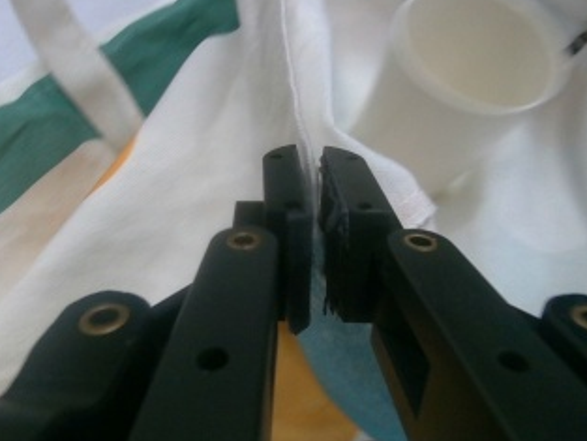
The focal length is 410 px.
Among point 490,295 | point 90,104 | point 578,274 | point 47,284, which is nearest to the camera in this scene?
point 490,295

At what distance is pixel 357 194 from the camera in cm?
9.1

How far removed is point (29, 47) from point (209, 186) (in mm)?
155

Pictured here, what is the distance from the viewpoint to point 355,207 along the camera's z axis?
86 millimetres

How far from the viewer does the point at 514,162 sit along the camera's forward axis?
27.1 centimetres

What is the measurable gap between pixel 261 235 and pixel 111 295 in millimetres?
30

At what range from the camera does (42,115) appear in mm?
194

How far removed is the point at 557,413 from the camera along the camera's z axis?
4.7 cm

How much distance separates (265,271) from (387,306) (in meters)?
0.028

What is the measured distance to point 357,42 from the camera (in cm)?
27.9

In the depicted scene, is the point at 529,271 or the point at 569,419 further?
the point at 529,271

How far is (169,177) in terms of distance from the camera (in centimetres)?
18.8

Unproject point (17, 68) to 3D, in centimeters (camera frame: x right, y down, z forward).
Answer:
(-16.0, -8.8, 23.0)

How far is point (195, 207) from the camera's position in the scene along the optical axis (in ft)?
0.612

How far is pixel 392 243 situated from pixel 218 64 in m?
0.177

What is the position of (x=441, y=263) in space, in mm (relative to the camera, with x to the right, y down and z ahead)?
(27, 8, 74)

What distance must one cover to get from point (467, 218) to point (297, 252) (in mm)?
185

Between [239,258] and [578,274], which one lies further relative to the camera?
[578,274]

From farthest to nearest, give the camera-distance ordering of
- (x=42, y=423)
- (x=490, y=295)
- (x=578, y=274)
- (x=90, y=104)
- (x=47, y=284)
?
(x=578, y=274) → (x=90, y=104) → (x=47, y=284) → (x=490, y=295) → (x=42, y=423)

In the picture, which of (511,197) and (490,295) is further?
(511,197)

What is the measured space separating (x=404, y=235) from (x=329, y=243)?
0.019 m

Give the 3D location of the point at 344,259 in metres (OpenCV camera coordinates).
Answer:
(0.011, 0.008, 0.088)

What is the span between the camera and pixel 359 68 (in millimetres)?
272
